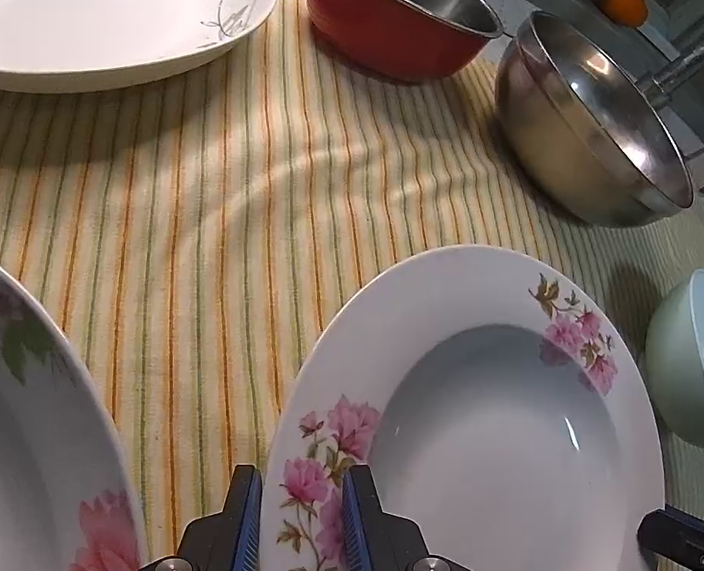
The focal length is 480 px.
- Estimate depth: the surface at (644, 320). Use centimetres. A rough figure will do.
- Close to 28 centimetres.
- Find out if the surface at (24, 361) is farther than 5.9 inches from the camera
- No
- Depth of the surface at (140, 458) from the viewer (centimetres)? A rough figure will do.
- 12 centimetres, roughly.
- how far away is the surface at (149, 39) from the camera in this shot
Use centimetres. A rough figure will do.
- Somewhere near 19 centimetres.
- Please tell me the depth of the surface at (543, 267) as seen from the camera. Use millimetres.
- The depth is 191 millimetres.
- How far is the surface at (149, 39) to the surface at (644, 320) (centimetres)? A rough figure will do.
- The distance is about 33 centimetres.
